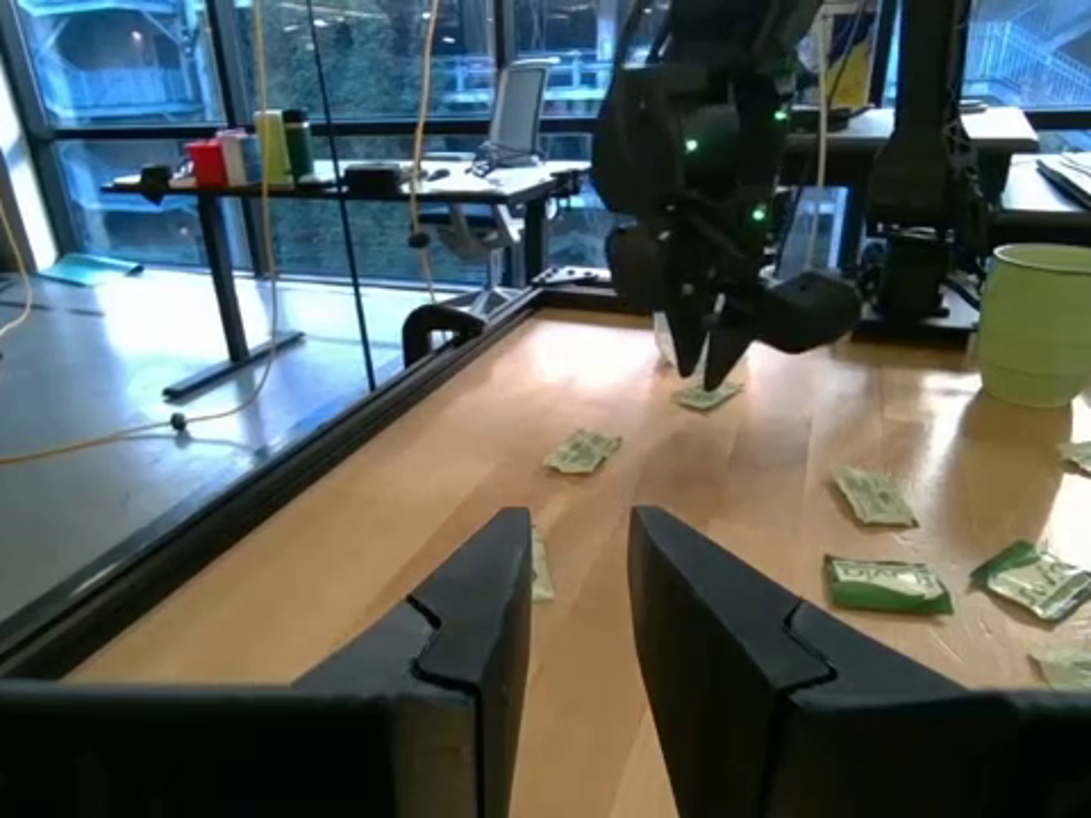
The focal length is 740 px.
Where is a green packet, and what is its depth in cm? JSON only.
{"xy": [876, 587], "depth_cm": 35.5}
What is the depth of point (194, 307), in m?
4.025
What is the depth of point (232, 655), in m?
0.332
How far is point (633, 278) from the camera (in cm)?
45.3
